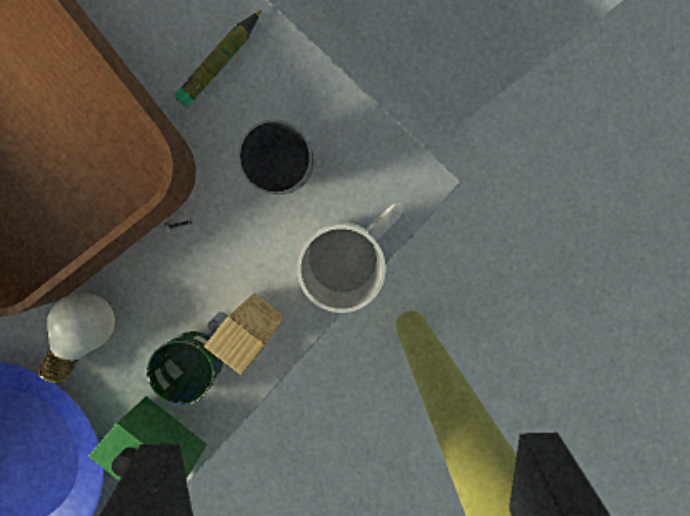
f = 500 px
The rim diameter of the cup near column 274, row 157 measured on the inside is 2.1 inches.
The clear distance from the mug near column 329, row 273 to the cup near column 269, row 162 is 1.5 inches.
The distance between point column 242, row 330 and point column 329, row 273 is 4.7 inches.
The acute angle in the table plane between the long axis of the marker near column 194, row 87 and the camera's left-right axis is 47°.
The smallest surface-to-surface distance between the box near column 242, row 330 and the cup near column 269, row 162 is 3.7 inches.
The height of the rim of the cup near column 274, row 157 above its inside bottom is 2.8 inches.
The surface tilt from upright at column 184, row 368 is 90°.
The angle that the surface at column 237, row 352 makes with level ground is 0°.
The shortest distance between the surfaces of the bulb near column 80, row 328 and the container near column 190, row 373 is 1.7 inches.
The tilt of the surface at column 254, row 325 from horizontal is 89°.
